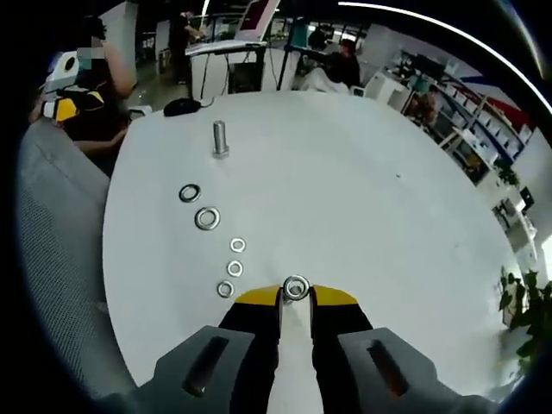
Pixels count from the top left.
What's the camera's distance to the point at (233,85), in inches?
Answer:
73.3 in
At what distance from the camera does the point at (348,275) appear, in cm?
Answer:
22.0 cm
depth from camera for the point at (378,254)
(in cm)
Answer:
24.6 cm
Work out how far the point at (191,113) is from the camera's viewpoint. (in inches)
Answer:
15.8 in
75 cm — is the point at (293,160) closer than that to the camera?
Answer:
yes
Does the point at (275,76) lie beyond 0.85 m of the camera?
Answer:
yes
